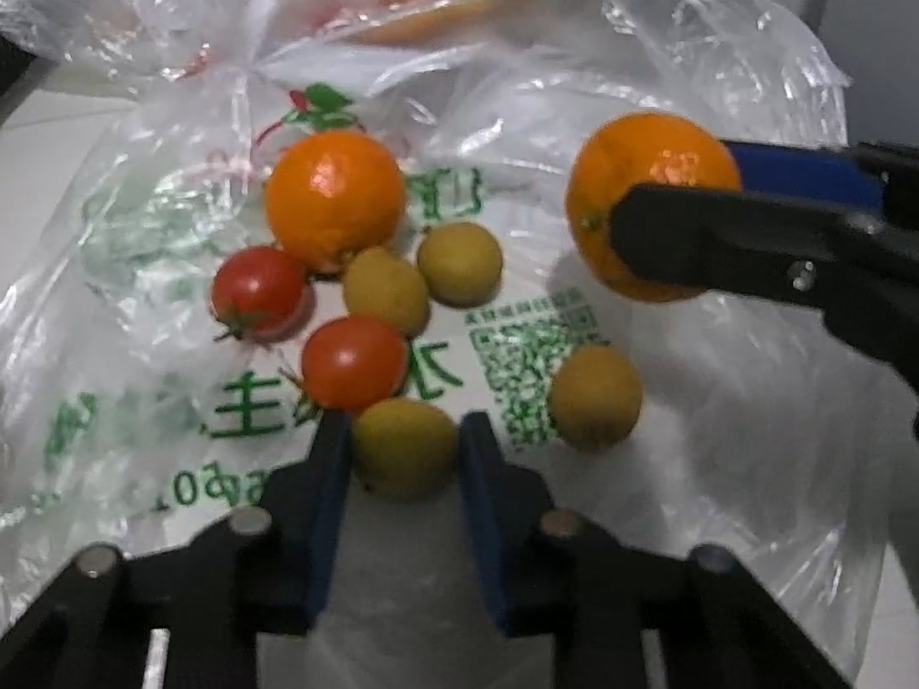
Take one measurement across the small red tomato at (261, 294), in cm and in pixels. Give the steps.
Real size ~ 2.8 cm
Edge pixels: (227, 329), (295, 261)
Size in the image = sqrt((295 - 227)**2 + (329 - 261)**2) = 96 px
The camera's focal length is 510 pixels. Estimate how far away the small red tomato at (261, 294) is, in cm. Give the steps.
Depth = focal length * real size / size in the image = 510 * 2.8 / 96 = 14.9 cm
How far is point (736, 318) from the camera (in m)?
0.153
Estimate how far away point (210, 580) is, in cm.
6.3
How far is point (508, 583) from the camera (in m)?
0.069
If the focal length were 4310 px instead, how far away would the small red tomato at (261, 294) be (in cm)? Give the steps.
Depth = focal length * real size / size in the image = 4310 * 2.8 / 96 = 125.7 cm
